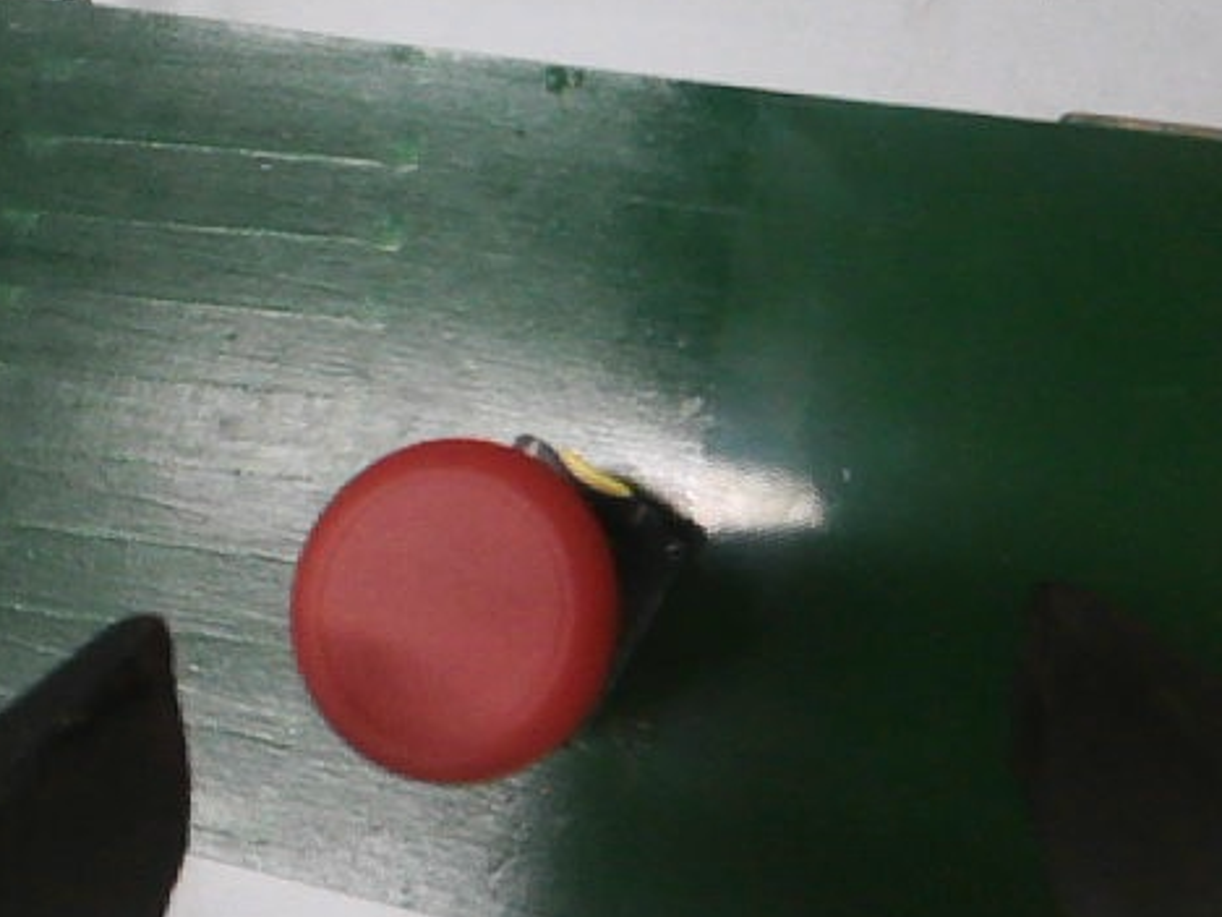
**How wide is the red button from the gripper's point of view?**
3.5 cm

